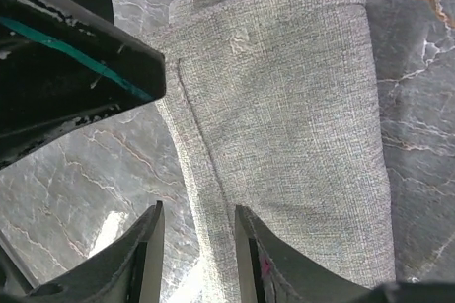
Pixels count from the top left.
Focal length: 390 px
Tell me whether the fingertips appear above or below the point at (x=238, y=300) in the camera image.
In the camera image, the fingertips are above the point at (x=238, y=300).
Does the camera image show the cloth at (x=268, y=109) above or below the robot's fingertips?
In the camera image, the cloth at (x=268, y=109) is above the robot's fingertips.
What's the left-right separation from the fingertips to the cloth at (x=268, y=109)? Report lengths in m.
0.026 m right or so.
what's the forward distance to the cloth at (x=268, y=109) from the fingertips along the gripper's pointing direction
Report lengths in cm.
That'd be 2.7 cm.
